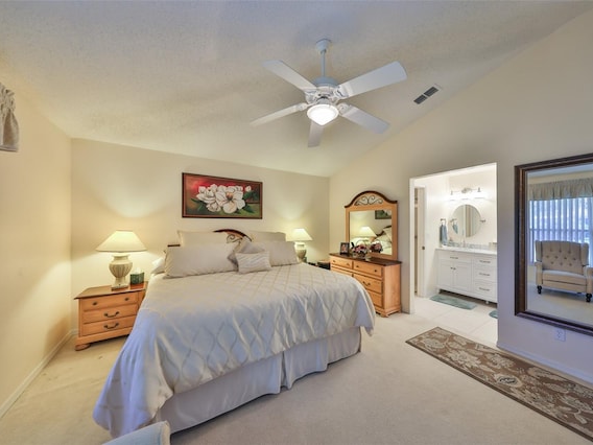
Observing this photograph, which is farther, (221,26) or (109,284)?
(109,284)

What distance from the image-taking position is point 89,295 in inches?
99.0

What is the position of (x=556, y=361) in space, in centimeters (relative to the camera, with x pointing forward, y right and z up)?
(216, 246, -132)

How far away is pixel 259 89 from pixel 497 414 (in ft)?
10.9

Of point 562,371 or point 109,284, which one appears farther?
point 109,284

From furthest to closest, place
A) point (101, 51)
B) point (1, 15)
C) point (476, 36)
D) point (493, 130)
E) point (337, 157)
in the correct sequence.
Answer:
point (337, 157), point (493, 130), point (476, 36), point (101, 51), point (1, 15)

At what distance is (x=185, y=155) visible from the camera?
11.4 ft

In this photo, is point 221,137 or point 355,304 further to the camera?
point 221,137

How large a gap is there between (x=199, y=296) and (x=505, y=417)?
2.43 meters

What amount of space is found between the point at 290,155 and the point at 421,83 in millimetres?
2000

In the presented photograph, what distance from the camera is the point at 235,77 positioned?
6.98ft

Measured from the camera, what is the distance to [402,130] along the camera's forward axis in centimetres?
356

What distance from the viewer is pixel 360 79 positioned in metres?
1.62

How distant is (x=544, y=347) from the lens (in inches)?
88.5

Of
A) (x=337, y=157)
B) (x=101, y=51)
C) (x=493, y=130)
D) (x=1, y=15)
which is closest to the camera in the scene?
(x=1, y=15)

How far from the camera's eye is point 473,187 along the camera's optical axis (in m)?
4.28

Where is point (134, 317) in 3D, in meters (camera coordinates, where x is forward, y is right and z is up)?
(2.70, -1.87, -1.09)

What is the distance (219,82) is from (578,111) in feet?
10.7

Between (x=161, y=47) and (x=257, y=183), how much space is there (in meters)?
2.43

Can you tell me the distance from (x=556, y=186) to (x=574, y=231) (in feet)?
1.47

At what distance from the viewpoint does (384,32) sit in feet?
6.17

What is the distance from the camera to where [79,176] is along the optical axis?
9.40ft

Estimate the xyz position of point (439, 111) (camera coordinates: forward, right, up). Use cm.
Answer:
(312, 193, 150)
